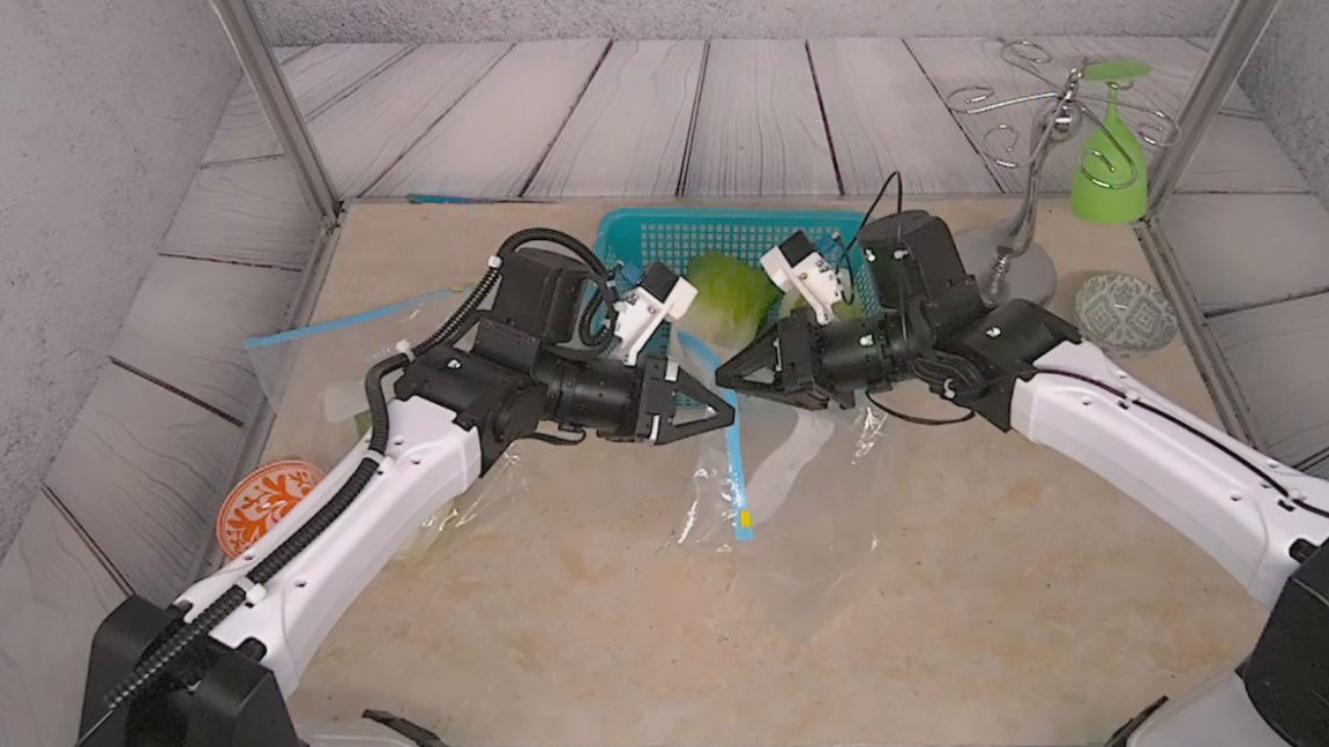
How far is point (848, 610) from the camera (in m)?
0.868
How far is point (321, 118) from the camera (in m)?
1.163
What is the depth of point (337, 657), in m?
0.844
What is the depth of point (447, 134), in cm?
118.8
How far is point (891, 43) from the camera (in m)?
1.088
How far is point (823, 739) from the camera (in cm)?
79.3
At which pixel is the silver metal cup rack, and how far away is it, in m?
(1042, 90), 0.931 m
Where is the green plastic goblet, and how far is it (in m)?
(1112, 174), 0.867 m
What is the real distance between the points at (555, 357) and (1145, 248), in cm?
91.4
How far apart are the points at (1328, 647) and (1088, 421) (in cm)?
15.5
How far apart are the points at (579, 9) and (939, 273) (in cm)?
61.6
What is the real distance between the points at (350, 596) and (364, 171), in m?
0.866
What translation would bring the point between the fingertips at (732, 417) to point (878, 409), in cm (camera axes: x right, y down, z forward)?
11.1, -1.5, -5.0
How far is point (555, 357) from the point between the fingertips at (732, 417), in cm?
16.2
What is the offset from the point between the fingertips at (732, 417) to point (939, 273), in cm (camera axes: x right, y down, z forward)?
14.3, -12.2, -10.4
